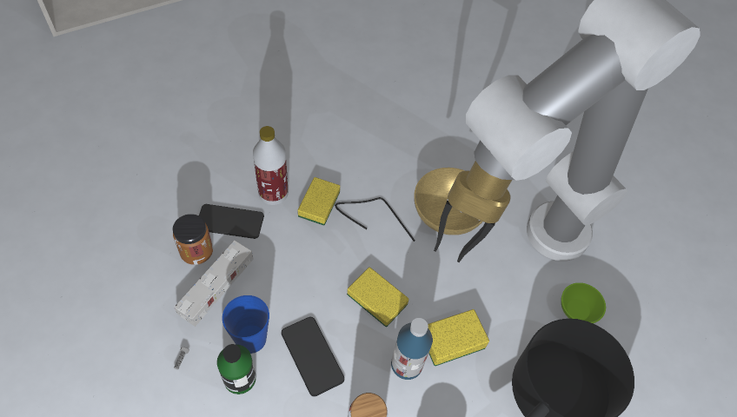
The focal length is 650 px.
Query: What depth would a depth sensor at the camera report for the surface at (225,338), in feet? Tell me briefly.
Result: The depth is 4.3 feet.
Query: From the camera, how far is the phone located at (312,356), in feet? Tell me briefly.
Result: That's 4.2 feet.
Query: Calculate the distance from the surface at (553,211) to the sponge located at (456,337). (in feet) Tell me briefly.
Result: That's roughly 1.1 feet.
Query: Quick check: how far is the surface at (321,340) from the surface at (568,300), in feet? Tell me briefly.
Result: 1.7 feet
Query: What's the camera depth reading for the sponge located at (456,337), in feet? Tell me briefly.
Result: Looks like 4.2 feet.
